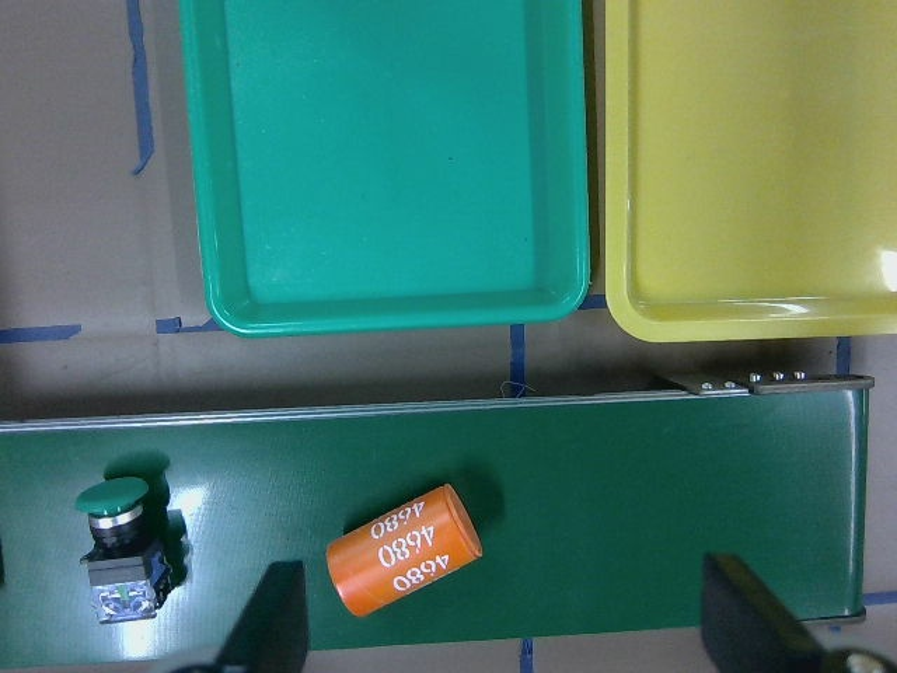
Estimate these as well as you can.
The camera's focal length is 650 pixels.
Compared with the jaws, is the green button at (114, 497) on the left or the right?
Left
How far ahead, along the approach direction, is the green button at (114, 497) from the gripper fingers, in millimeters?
212 mm
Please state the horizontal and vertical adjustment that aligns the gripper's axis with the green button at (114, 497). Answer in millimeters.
Left 208 mm / down 59 mm
